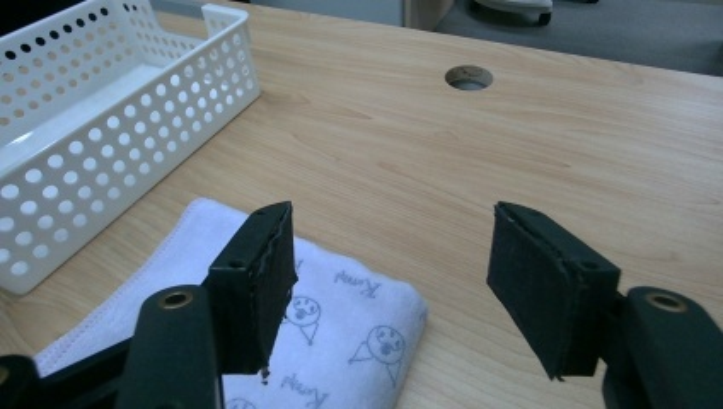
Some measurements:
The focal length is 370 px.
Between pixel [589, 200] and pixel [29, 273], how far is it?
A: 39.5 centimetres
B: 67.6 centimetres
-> A: 39.5 centimetres
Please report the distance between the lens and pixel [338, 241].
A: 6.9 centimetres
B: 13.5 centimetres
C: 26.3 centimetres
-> C: 26.3 centimetres
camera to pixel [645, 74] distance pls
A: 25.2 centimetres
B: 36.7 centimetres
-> B: 36.7 centimetres
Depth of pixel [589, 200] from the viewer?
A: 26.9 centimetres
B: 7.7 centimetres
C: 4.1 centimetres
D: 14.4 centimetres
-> A: 26.9 centimetres
